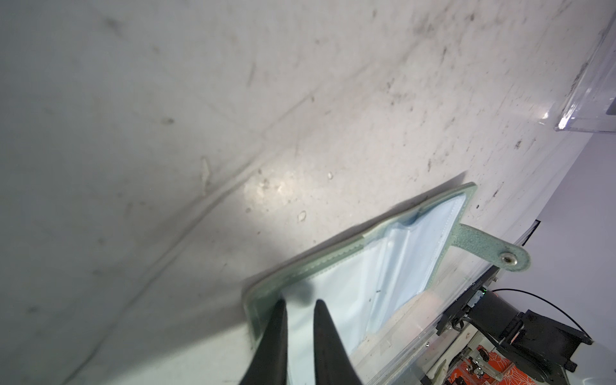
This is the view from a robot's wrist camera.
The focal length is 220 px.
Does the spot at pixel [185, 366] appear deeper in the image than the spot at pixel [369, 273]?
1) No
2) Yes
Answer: 1) No
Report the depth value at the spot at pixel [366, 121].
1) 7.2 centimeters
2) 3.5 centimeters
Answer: 1) 7.2 centimeters
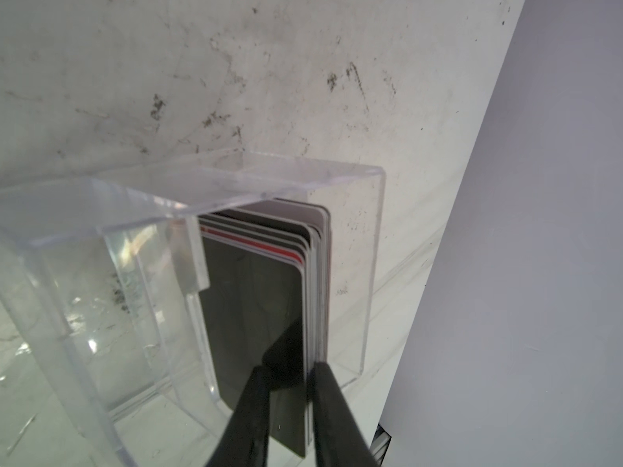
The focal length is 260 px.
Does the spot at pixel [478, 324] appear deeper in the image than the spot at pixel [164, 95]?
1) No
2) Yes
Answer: 2) Yes
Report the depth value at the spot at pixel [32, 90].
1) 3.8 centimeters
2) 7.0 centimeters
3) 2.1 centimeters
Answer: 2) 7.0 centimeters
